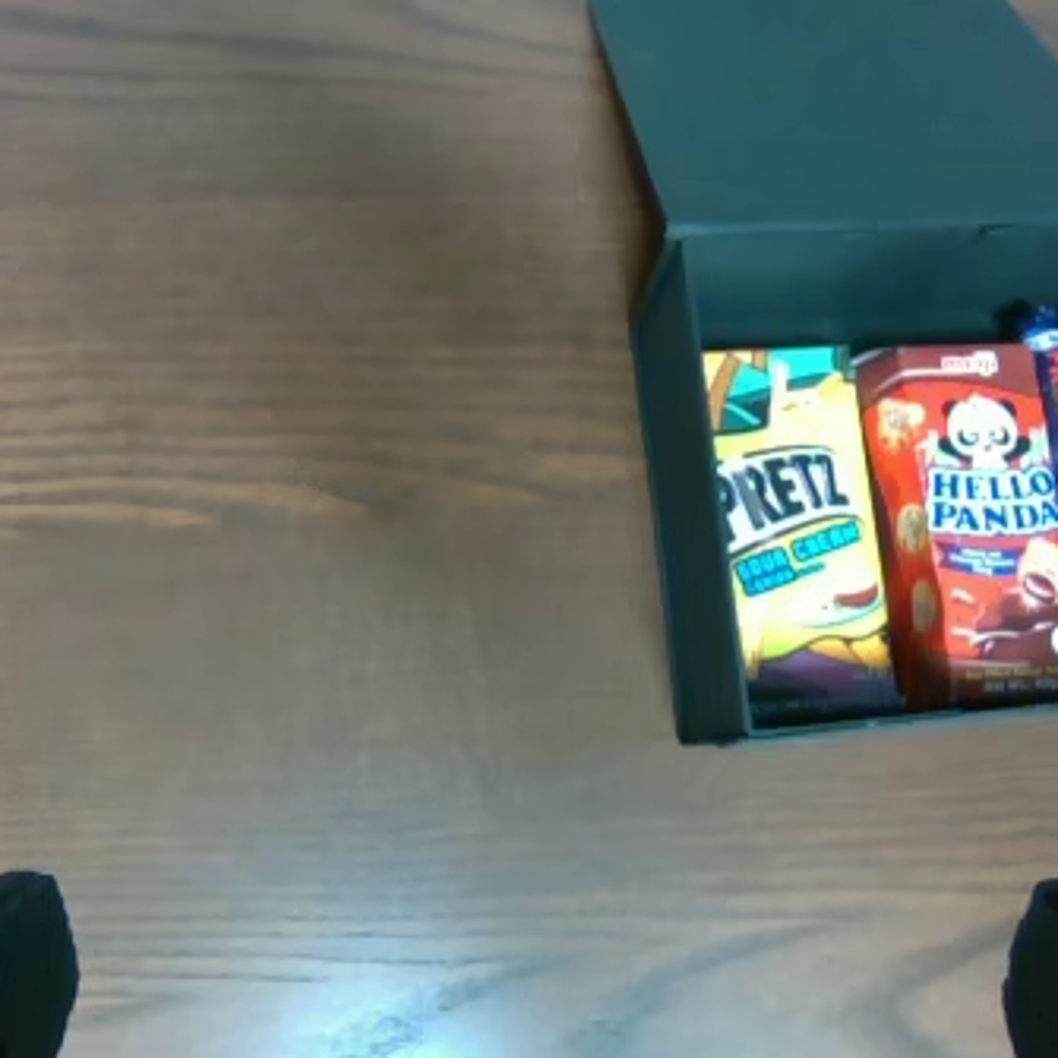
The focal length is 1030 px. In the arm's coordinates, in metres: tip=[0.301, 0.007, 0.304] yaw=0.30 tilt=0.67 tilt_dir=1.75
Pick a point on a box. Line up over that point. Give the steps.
Box: at (898, 184)
Spot straight below the gripper: (449, 821)
Error right in the picture ~ 0.164 m
Error up in the picture ~ 0.239 m
Picture right, in the arm's axes = (cos(yaw), sin(yaw)) = (cos(0.30), sin(0.30)) = (0.955, 0.296)
Picture up, in the arm's axes = (-sin(yaw), cos(yaw)) = (-0.296, 0.955)
Move = error right * picture right + error up * picture up = 0.164 * (0.955, 0.296) + 0.239 * (-0.296, 0.955) = (0.086, 0.277) m
New position = tip + move = (0.301, 0.007) + (0.086, 0.277) = (0.387, 0.284) m
Length of the move = sqrt(0.086**2 + 0.277**2) = 0.290 m
Lined up before moving (within 0.02 m)? 0.290 >= 0.02, so no
